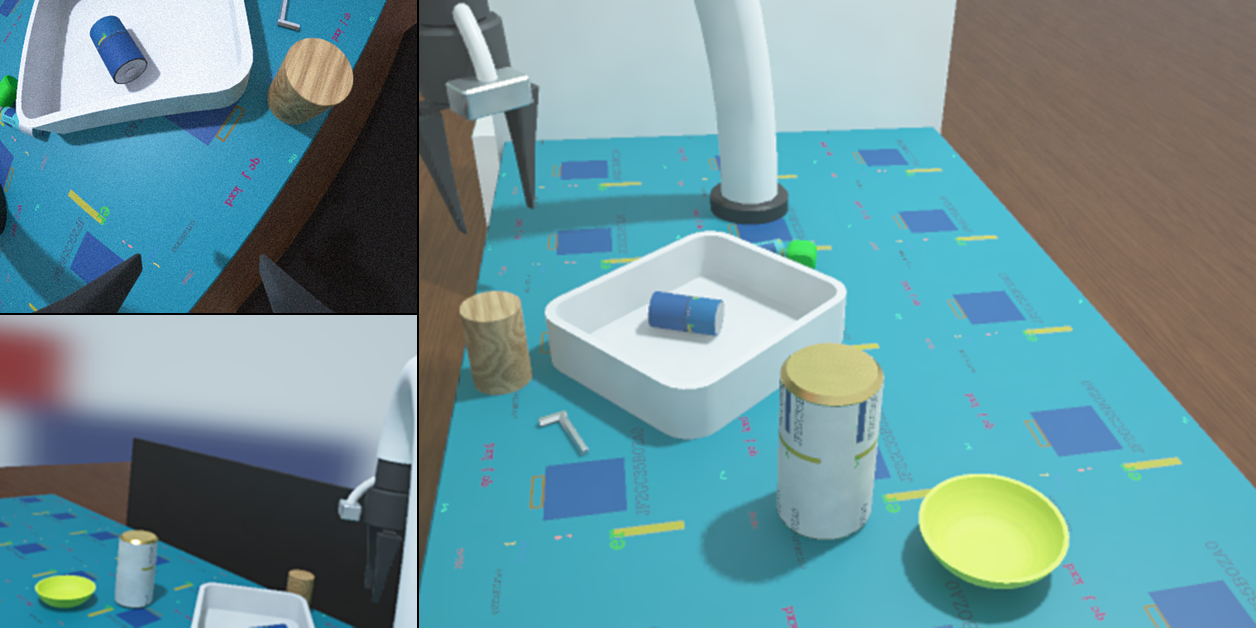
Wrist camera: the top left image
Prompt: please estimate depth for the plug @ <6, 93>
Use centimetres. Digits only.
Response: 20.1

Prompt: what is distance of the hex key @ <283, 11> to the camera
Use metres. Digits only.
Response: 0.194

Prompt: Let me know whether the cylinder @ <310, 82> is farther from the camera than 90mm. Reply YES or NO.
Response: YES

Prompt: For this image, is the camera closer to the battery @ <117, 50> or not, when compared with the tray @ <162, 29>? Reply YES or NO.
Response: YES

